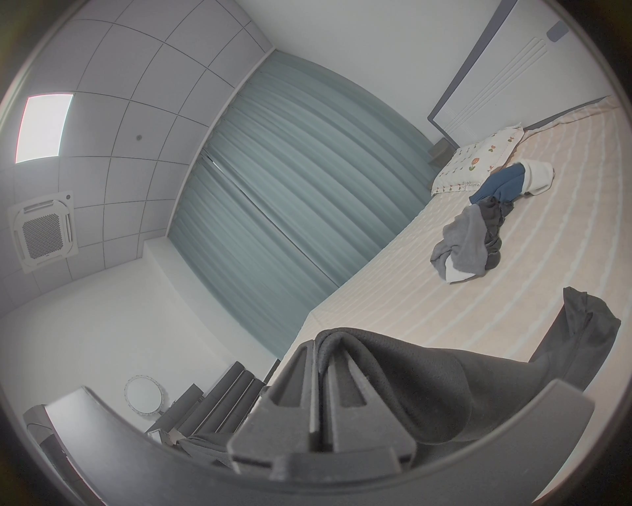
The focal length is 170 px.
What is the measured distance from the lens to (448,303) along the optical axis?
1.208 ft

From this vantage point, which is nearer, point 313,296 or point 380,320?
point 380,320

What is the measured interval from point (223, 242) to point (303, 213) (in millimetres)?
1203

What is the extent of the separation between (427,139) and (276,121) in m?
1.562

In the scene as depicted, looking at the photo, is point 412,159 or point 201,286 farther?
point 201,286

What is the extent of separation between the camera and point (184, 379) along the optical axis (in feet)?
5.144

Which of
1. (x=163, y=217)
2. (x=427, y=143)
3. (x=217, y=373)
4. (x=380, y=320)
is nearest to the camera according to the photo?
(x=380, y=320)

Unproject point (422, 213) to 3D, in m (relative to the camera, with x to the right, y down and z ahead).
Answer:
(0.769, -0.283, 1.086)

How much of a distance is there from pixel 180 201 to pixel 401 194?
3031 mm

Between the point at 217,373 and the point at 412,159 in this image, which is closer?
the point at 412,159

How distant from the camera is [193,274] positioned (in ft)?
7.883

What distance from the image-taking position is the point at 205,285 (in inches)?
95.01

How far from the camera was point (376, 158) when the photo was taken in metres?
1.426

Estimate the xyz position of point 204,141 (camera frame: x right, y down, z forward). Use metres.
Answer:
(-1.501, -1.510, 1.801)

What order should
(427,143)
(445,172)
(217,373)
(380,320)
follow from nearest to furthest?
1. (380,320)
2. (445,172)
3. (427,143)
4. (217,373)

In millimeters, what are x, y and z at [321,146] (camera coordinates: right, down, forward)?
(64, -1050, 1523)

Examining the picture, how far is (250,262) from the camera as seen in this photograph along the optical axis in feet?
6.761

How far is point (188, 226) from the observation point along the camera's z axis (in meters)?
2.251

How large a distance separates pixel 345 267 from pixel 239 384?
2039 mm

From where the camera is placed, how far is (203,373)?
180.6 cm

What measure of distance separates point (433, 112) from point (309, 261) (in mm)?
1749

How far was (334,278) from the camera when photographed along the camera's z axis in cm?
181.4

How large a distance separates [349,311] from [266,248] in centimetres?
134.9
